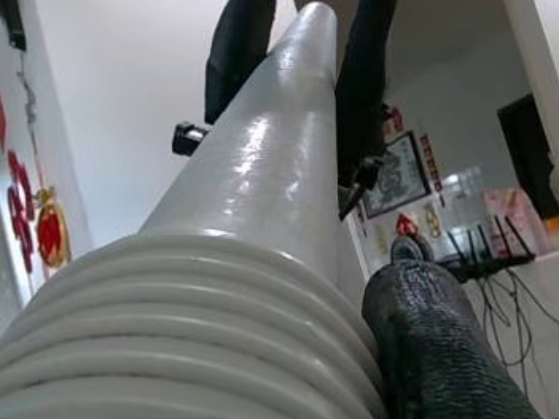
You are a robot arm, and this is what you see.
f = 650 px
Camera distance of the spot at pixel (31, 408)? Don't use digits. Six centimetres
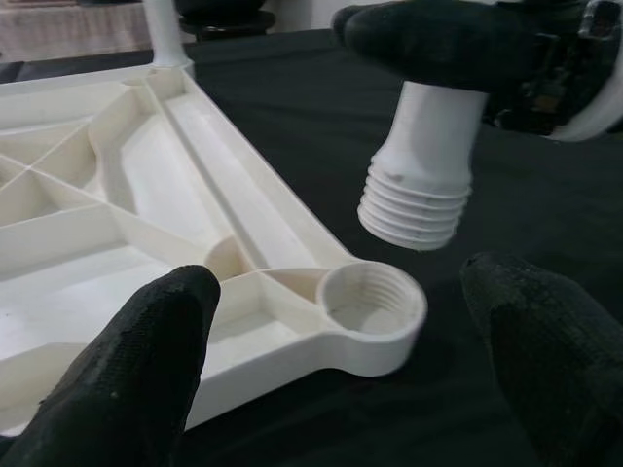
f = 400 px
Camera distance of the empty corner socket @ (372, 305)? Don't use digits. Twenty-three centimetres
